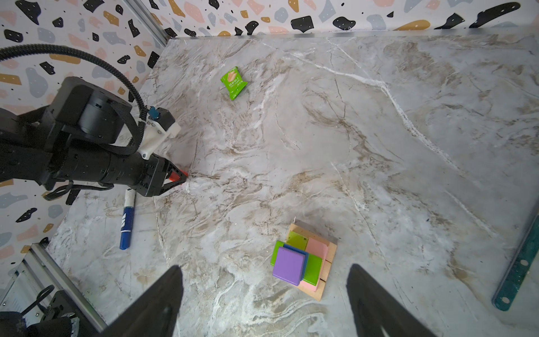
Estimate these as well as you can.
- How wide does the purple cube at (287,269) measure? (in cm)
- Roughly 3.0 centimetres.
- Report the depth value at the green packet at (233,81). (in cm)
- 46.8 centimetres, roughly.
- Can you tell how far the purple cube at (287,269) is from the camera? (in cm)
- About 20.5 centimetres from the camera.
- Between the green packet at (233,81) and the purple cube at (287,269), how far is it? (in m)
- I get 0.414 metres.
